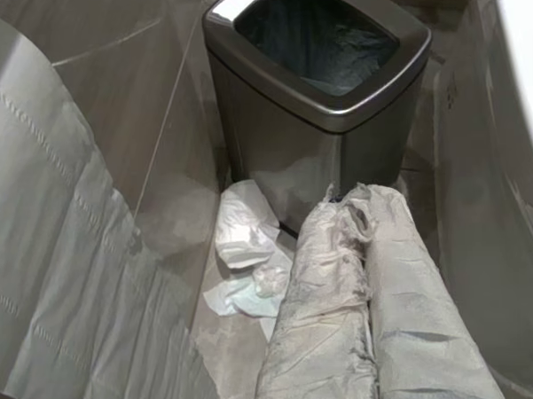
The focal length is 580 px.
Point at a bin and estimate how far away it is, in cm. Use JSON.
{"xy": [317, 47], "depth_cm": 72.4}
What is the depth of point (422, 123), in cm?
98.7
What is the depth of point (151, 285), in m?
0.323
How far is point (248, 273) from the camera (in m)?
0.809
